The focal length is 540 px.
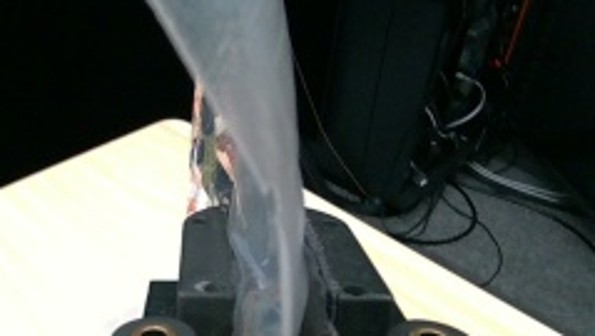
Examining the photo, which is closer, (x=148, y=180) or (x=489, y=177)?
(x=148, y=180)

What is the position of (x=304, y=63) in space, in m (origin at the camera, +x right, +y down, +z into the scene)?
(0.012, -0.271, 1.461)

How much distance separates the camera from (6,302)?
1.248ft

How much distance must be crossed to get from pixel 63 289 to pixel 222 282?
37.2cm

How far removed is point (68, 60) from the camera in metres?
0.864

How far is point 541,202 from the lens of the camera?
169.3 centimetres

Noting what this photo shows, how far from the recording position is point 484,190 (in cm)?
173.7

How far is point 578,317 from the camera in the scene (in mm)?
1340

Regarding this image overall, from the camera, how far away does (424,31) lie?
4.183 feet

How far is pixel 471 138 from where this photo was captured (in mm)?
1668

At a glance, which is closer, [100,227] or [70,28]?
[100,227]

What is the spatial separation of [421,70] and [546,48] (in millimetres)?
511

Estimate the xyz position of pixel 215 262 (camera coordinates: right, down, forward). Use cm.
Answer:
(-1.3, 1.5, 8.2)

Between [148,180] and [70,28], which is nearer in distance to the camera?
[148,180]

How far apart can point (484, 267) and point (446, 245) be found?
108 millimetres

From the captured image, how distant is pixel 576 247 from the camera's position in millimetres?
1547

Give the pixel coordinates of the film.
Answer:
[265, 200]

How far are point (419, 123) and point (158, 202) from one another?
0.998 meters
